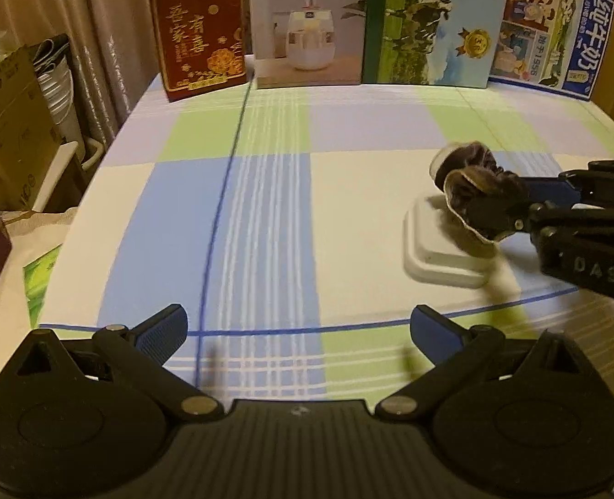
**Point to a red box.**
<201, 26>

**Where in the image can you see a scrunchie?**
<469, 181>

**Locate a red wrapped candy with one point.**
not visible

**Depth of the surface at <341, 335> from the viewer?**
194 mm

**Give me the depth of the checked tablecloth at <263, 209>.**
256 mm

